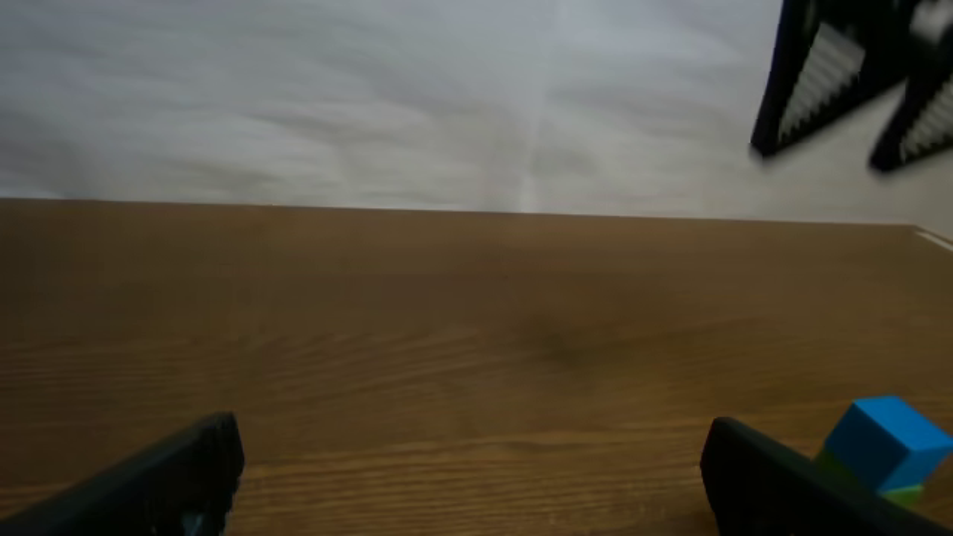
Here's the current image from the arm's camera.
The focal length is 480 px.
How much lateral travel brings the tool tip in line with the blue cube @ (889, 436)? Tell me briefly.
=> Approximately 21.5 cm right.
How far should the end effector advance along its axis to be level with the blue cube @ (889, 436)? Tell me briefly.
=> 12.9 cm along the approach axis.
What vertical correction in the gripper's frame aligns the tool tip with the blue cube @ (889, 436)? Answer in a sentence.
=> The gripper should go 11.7 cm down.
